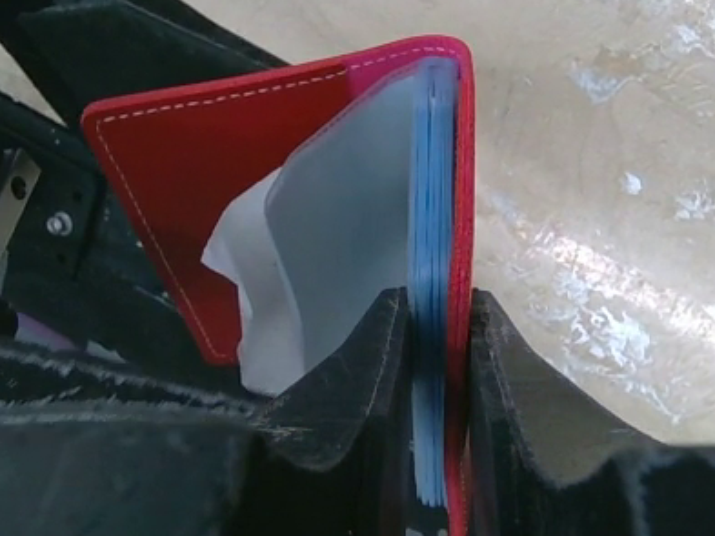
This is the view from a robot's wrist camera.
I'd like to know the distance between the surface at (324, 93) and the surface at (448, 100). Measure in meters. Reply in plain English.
Straight-line distance, the surface at (324, 93) to the surface at (448, 100): 0.030 m.
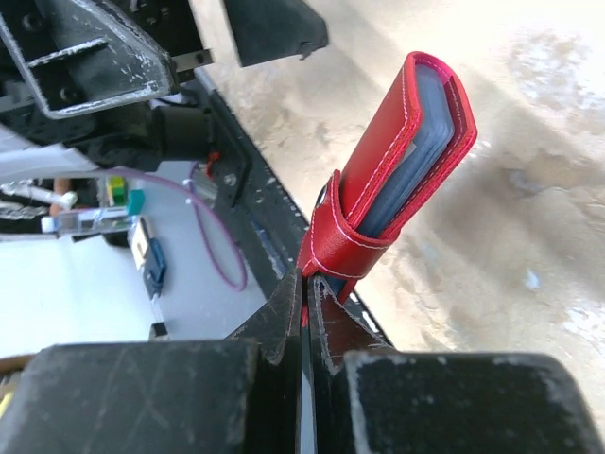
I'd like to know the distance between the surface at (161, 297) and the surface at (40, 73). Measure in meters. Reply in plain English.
Straight-line distance, the surface at (161, 297) to the surface at (40, 73): 0.642 m.
